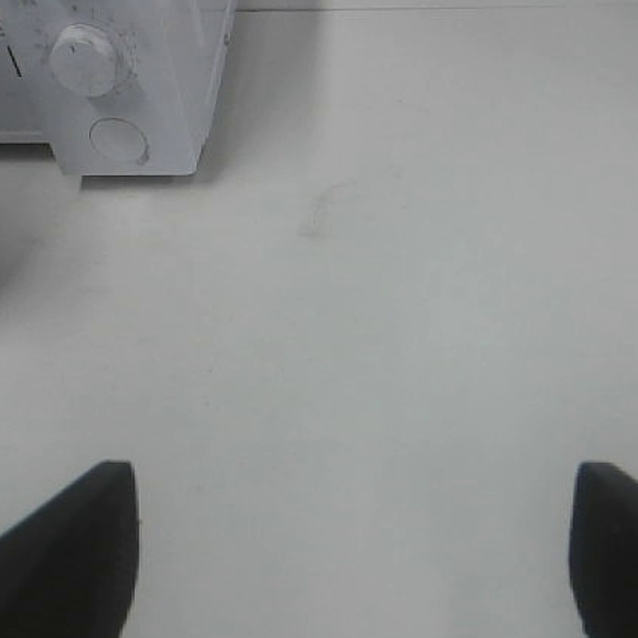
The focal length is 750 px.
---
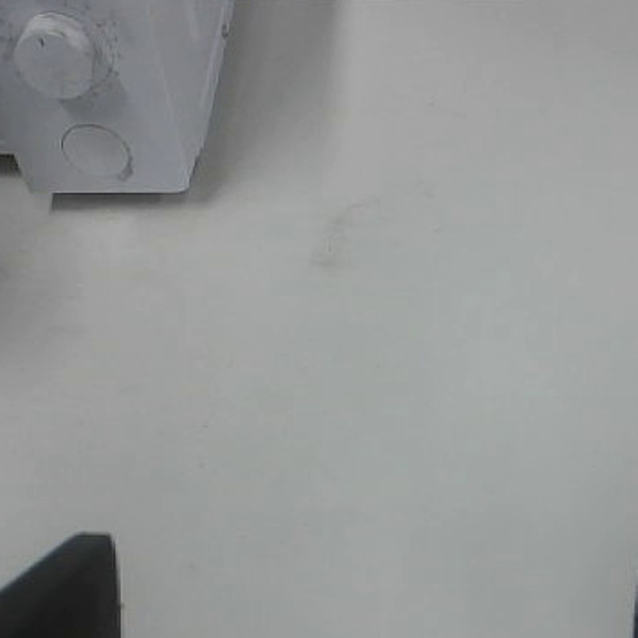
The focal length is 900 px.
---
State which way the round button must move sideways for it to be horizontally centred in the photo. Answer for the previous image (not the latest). right
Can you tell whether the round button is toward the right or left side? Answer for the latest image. left
